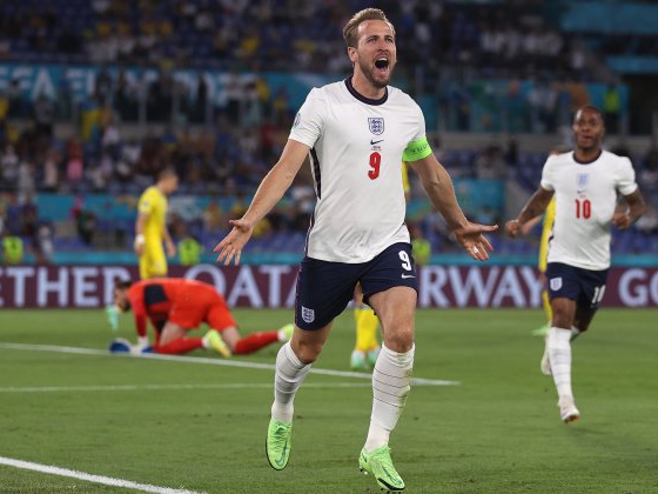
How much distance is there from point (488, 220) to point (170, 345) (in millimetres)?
19096

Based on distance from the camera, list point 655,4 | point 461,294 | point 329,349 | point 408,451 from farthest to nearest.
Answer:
point 655,4 → point 461,294 → point 329,349 → point 408,451

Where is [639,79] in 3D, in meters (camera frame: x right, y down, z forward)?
(9.77, -5.26, 48.45)

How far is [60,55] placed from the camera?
1455 inches

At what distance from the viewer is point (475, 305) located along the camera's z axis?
32567 mm

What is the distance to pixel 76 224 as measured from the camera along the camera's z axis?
1278 inches

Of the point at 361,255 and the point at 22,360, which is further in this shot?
the point at 22,360

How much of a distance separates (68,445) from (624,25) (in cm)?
4105

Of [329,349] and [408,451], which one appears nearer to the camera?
[408,451]

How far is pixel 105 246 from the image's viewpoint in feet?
106

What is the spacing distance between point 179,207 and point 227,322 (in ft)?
51.8

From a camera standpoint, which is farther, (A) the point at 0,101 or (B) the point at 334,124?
(A) the point at 0,101

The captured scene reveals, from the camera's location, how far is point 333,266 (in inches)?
333

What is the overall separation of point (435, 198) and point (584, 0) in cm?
4077

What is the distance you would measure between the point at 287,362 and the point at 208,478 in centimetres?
83

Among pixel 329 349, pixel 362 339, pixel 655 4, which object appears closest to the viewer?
pixel 362 339

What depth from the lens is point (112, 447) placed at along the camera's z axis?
9834 millimetres

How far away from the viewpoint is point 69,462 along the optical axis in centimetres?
906

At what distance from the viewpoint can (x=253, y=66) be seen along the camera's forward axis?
128ft

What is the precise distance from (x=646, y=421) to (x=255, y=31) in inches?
1195

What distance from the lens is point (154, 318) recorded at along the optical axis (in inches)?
715

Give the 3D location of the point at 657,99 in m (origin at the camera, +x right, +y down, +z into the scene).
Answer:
(10.30, -4.62, 48.33)

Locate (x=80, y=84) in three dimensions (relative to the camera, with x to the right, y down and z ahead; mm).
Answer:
(-5917, -3875, 36679)
